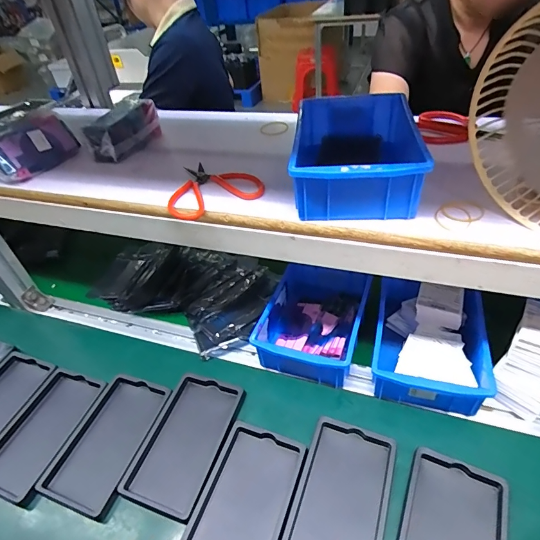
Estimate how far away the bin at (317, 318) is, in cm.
56.2
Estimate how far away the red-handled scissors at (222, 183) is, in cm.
47.6
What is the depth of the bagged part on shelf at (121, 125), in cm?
58.3
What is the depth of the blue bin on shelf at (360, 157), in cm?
44.1
